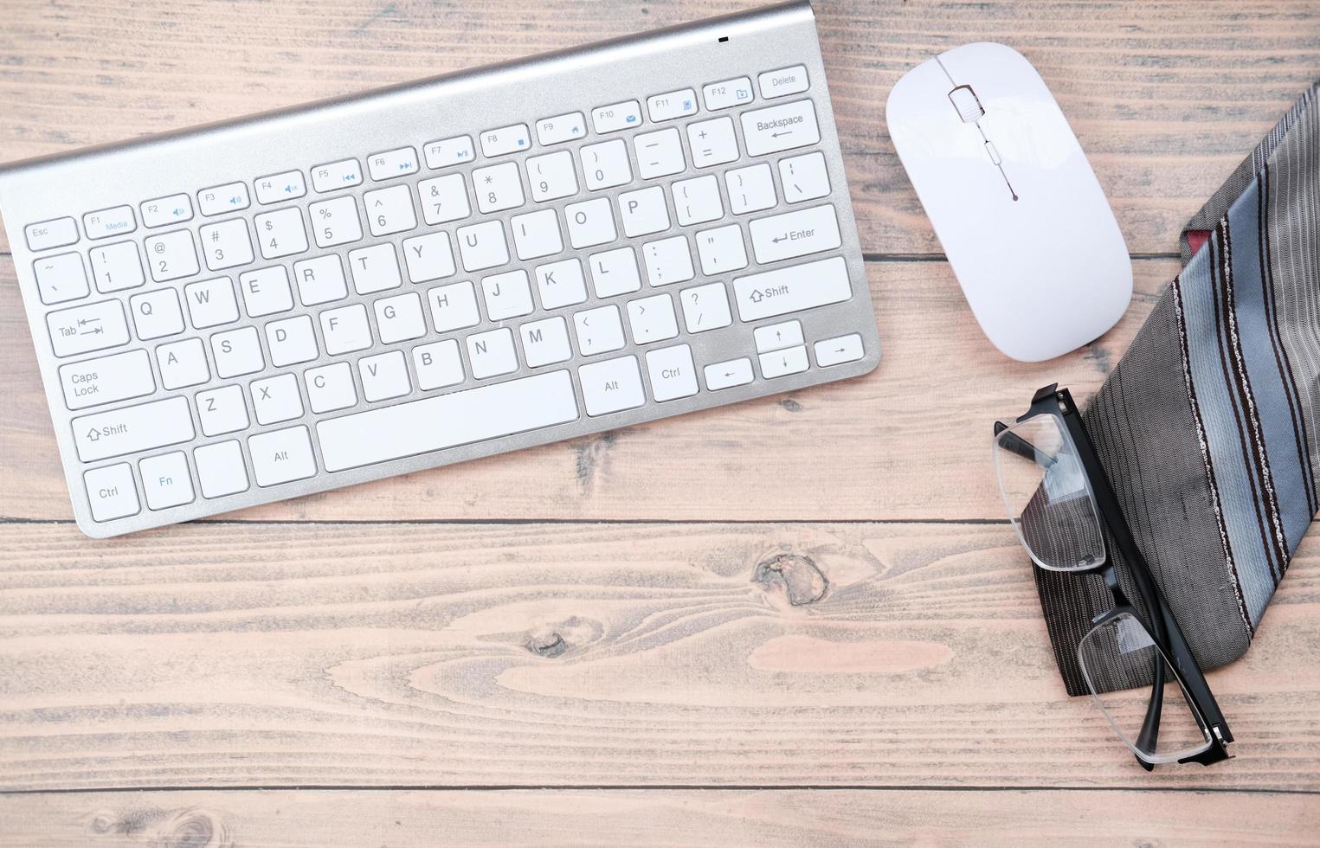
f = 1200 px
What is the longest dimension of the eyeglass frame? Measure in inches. 5.5
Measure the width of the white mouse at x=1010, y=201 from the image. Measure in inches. 2.2
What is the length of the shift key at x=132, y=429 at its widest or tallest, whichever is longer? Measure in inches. 1.6
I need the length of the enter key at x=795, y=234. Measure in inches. 1.2
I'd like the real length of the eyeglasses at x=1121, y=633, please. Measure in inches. 5.4
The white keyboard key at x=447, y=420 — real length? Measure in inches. 3.5
